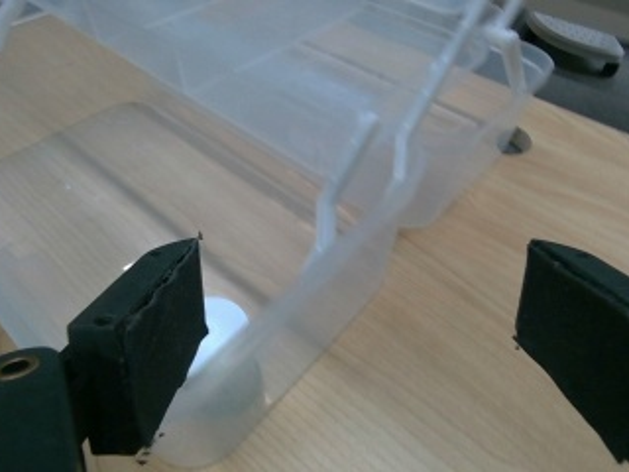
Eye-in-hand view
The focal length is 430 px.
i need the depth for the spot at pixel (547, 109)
Roughly 41.8 centimeters.

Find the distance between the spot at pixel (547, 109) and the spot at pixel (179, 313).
Roughly 44.5 centimeters.

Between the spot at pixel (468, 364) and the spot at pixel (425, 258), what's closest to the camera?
The spot at pixel (468, 364).

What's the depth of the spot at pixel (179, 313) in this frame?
Roughly 8.5 centimeters.

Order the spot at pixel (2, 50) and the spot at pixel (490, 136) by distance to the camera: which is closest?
The spot at pixel (490, 136).

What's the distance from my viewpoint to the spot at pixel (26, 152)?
Roughly 36.0 centimeters.

